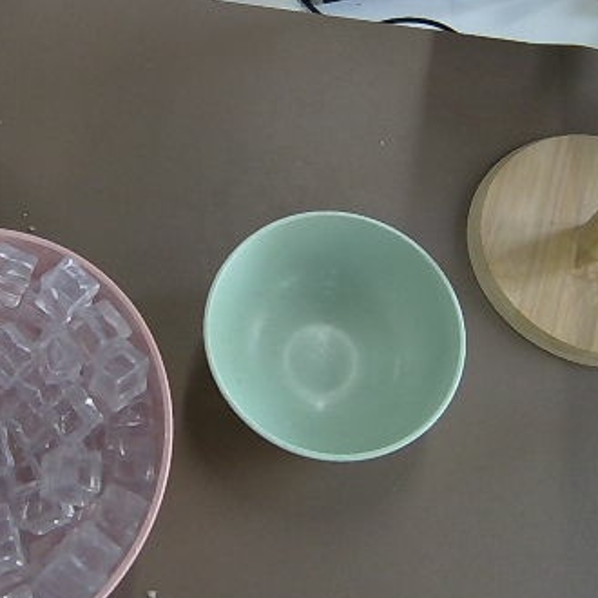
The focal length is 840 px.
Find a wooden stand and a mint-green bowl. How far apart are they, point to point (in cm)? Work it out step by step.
Wooden stand: at (595, 260), depth ≈ 49.6 cm
Mint-green bowl: at (334, 327), depth ≈ 47.8 cm
Gap in the image plane ≈ 16.1 cm
Depth gap = 49.6 − 47.8 = 1.8 cm
Total distance = √(gap in the image plane² + depth gap²) = √(16.1² + 1.8²) = 16.2 cm
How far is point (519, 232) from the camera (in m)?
0.505
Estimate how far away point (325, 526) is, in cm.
44.8
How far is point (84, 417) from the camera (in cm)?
39.9
